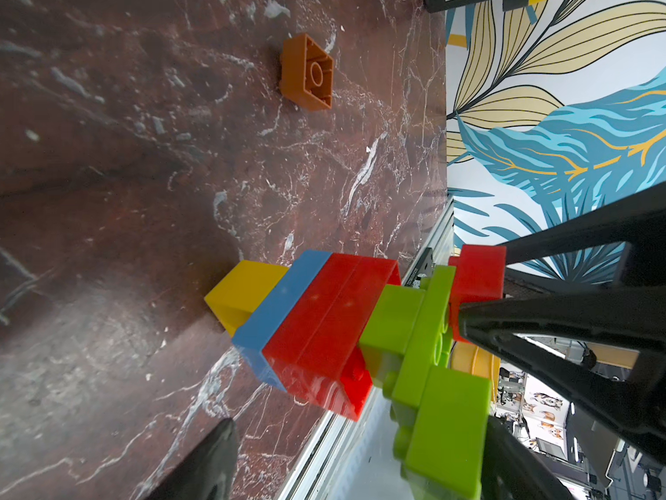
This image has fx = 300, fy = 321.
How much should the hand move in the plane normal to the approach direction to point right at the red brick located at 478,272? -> The horizontal and vertical correction to target the red brick located at 478,272 is 5.3 centimetres right and 2.6 centimetres up.
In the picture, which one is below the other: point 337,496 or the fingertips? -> In the picture, point 337,496 is below the fingertips.
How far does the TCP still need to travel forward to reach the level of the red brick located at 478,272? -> The along-axis distance from the fingertips to the red brick located at 478,272 works out to 4.9 centimetres.
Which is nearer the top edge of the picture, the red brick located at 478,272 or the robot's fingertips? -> The red brick located at 478,272 is closer to the top edge than the robot's fingertips.
